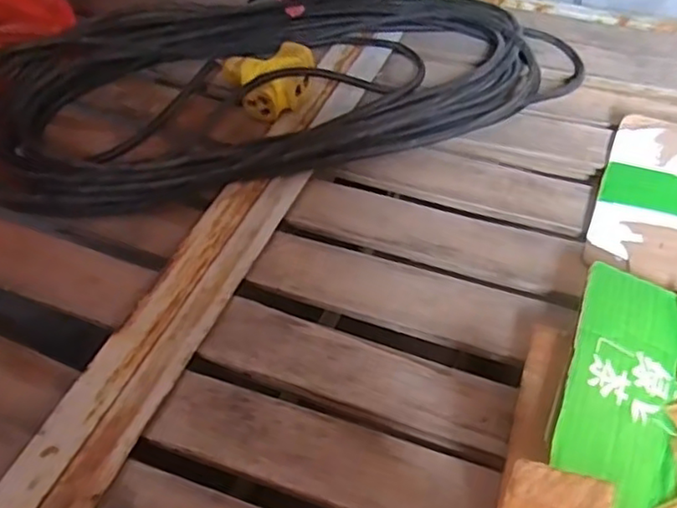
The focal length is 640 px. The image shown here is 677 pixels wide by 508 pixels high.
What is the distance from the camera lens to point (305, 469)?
0.410 meters

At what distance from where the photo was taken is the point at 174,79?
723 mm

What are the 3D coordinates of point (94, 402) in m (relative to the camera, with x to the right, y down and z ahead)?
(-0.171, 0.105, 0.454)

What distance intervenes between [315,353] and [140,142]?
293 mm

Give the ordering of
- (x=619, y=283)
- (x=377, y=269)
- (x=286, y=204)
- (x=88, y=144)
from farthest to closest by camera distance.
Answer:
(x=88, y=144), (x=286, y=204), (x=377, y=269), (x=619, y=283)

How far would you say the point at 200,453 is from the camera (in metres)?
0.428

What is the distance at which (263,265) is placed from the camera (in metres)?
0.530

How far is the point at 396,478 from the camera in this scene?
398 mm

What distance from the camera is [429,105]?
635mm

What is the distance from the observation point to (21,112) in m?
0.632

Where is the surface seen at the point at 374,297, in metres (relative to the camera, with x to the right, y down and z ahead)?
(0.029, 0.035, 0.503)

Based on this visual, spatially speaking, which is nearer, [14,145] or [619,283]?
[619,283]

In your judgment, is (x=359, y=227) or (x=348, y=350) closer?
(x=348, y=350)

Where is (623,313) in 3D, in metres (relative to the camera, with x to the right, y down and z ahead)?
(0.198, 0.042, 0.433)

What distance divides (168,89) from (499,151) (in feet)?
1.162

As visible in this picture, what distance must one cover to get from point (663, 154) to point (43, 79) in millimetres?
584

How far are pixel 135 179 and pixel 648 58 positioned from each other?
0.543 m

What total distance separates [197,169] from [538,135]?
0.318 meters

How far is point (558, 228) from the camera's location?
551 mm

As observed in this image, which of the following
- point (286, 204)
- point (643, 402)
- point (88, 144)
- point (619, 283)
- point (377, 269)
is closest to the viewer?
point (643, 402)

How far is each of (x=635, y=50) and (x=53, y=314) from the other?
2.784 feet

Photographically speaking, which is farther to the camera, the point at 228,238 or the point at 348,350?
the point at 228,238

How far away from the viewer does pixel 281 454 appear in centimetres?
41.8
